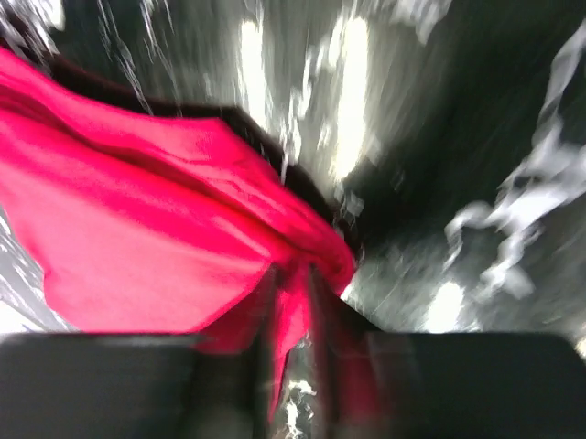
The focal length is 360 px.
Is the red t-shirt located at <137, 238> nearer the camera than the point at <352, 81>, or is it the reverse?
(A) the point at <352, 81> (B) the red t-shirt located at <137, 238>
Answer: (A)
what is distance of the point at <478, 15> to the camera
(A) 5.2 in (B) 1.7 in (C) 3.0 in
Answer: (C)
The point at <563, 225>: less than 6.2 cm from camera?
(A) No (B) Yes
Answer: (A)
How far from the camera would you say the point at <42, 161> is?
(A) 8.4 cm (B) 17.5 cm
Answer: (B)
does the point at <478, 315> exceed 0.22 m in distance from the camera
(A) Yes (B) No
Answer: (B)
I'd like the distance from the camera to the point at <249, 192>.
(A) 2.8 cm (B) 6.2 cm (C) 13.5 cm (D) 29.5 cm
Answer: (C)
